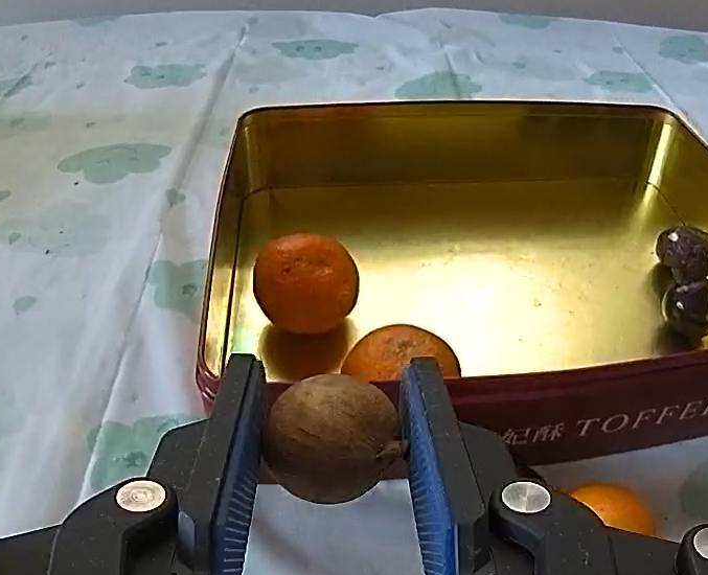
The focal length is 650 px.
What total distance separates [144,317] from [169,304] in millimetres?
13

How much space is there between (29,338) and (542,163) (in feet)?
0.892

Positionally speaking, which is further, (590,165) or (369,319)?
(590,165)

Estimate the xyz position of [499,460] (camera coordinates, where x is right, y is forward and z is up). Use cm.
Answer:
(2.2, 9.5, -2.7)

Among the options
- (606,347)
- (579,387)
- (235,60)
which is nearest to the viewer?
(579,387)

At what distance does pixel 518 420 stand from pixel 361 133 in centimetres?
17.9

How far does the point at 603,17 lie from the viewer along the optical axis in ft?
2.151

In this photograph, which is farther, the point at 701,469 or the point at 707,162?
the point at 707,162

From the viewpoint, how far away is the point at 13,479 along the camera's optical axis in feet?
0.659

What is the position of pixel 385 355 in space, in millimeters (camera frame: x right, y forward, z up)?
(10, 210, -23)

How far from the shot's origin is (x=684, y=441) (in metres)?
0.217

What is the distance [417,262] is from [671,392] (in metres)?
0.135

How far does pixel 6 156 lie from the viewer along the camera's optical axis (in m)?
0.365

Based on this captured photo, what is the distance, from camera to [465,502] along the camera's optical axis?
0.082 meters

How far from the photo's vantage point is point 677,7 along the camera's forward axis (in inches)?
25.14

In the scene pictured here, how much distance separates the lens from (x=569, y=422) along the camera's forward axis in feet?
0.649

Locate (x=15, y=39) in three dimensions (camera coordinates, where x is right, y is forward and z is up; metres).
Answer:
(-0.326, 0.521, 0.230)

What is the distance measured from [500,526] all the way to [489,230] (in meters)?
0.245

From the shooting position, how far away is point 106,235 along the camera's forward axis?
12.10 inches

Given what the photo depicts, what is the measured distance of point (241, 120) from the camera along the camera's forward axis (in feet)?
0.969

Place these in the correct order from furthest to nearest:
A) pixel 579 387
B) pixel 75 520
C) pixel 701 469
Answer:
pixel 701 469 → pixel 579 387 → pixel 75 520

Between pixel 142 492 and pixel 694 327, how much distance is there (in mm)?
240

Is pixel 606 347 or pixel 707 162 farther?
pixel 707 162
